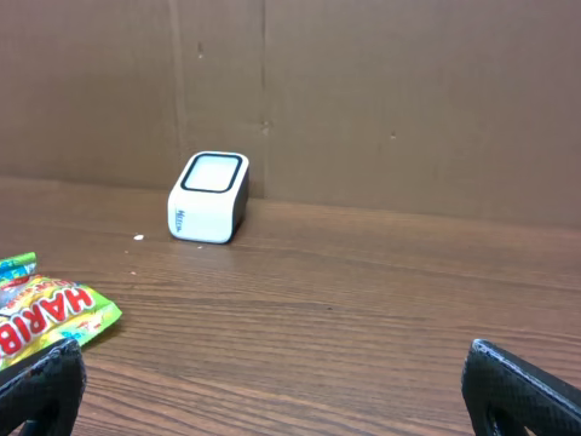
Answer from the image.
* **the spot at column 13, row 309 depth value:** 31.0 centimetres
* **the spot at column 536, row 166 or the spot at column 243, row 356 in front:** The spot at column 243, row 356
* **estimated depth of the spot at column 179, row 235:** 51.9 centimetres
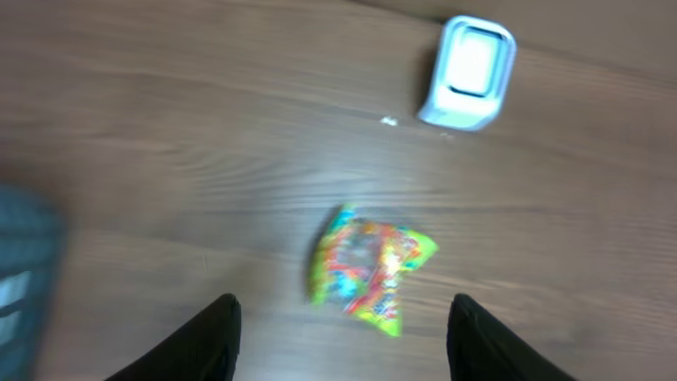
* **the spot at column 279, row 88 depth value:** 46.5 centimetres
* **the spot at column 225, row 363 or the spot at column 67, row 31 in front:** The spot at column 225, row 363
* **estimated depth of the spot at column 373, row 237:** 42.9 centimetres
